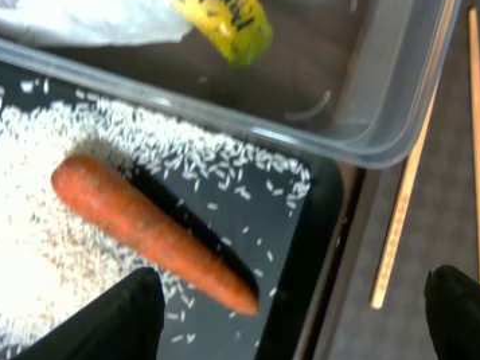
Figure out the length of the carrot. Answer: About 13.2 cm.
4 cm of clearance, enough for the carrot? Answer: Yes.
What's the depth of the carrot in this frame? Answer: About 21.8 cm.
